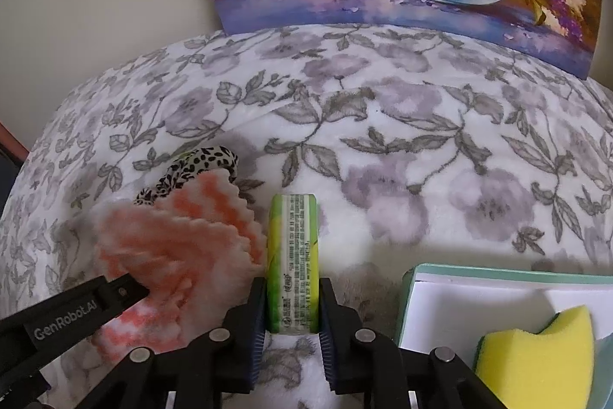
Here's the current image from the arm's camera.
**Would turning the camera left swing it away from or toward the teal-rimmed white box near (477,278)?
[A] away from [B] toward**
A

**Suppose the teal-rimmed white box near (477,278) gets flicked horizontally so it crosses the whole picture before leaving. Does it go right or left?
[A] right [B] left**
B

